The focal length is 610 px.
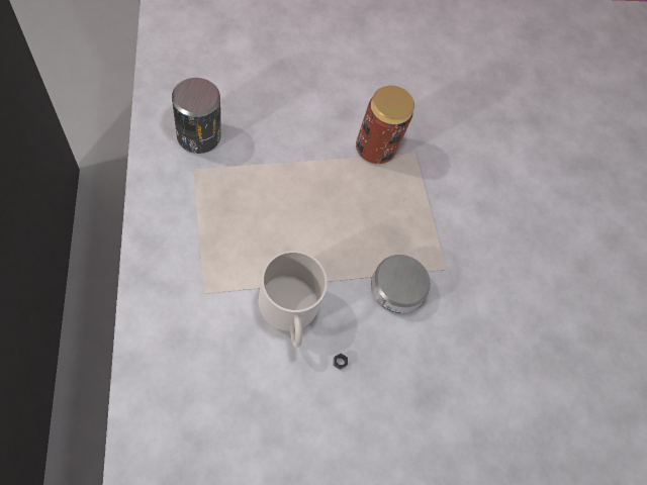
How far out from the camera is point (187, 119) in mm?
915

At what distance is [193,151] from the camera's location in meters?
0.990

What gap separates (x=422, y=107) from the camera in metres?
1.107

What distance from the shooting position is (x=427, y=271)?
0.934 m

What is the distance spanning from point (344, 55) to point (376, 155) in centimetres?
24.3

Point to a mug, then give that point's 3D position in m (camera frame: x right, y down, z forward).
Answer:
[291,291], at (-0.048, 0.074, 0.918)

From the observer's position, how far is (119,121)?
1.837m

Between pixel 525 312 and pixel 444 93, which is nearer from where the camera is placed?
pixel 525 312

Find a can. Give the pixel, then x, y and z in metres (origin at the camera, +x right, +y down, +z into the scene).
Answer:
(400, 283), at (0.114, 0.061, 0.915)

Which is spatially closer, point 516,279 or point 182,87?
point 182,87

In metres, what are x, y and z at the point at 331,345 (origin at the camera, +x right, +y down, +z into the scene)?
(0.011, 0.151, 0.898)

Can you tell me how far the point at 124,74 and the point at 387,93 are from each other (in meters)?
1.254

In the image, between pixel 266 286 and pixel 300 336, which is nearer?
pixel 300 336

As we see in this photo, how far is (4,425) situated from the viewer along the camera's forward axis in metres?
1.144

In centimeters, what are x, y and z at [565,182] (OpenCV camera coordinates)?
(41.7, -10.4, 108.1)

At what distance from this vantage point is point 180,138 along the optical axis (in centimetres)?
97.7

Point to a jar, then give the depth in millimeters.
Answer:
(384, 123), 941 millimeters

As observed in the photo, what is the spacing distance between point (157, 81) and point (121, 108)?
0.884 meters

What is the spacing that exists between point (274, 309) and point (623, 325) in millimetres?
554

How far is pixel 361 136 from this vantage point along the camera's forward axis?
100.5 cm
